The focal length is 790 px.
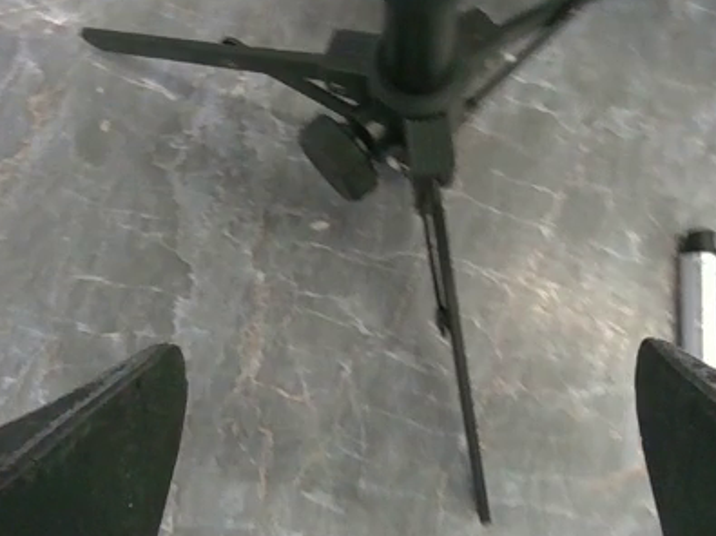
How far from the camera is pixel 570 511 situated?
22.5cm

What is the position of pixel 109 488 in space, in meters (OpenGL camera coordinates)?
(-0.035, -0.031, -0.115)

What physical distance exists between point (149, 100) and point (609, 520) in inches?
7.44

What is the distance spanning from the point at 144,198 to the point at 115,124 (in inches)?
1.01

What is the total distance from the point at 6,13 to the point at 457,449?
197mm

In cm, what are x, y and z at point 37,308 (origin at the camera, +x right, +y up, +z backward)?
(-9.6, -1.2, -24.3)

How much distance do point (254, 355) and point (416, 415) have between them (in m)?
0.051

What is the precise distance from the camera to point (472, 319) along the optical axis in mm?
234

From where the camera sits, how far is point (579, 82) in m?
0.242

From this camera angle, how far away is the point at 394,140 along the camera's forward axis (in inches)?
7.24

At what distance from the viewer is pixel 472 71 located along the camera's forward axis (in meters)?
0.171

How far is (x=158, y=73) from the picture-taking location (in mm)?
251

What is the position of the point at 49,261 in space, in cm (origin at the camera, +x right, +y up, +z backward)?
(-9.3, 0.2, -24.4)

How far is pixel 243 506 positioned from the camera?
0.231 meters

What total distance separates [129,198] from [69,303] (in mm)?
36

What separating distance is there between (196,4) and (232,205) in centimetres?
6.7

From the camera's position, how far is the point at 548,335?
232 millimetres

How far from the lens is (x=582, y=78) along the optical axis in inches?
9.54
